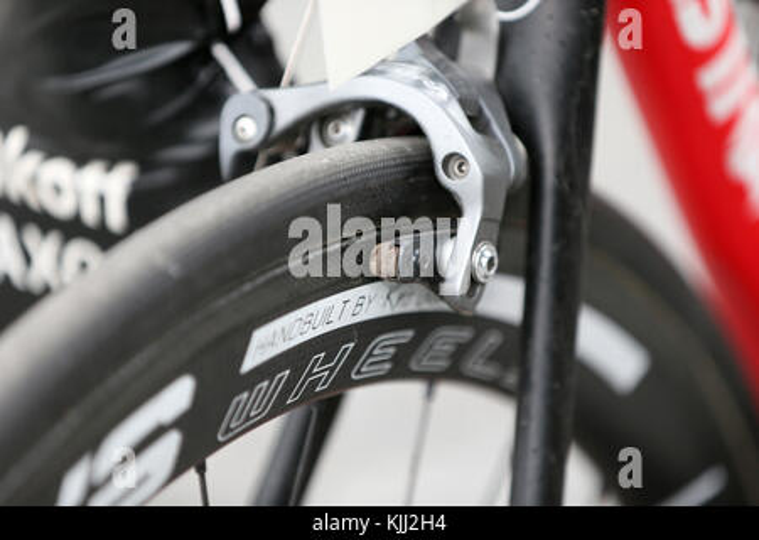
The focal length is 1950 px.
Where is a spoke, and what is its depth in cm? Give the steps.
Pixel: (420, 442)
Edges: (407, 505), (432, 382)
Span in pixels = sqrt((432 - 407)**2 + (505 - 382)**2) = 126 px
True span ~ 4.5 cm
Depth = focal length * true span / span in pixels = 1950 * 4.5 / 126 = 69.6 cm
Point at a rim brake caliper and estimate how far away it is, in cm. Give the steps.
Pixel: (449, 137)
Edges: (233, 97), (506, 191)
Span in pixels = sqrt((506 - 233)**2 + (191 - 97)**2) = 289 px
True span ~ 7.9 cm
Depth = focal length * true span / span in pixels = 1950 * 7.9 / 289 = 53.3 cm
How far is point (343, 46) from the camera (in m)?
0.518
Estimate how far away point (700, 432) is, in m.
0.768
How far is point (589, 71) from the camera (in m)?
0.546
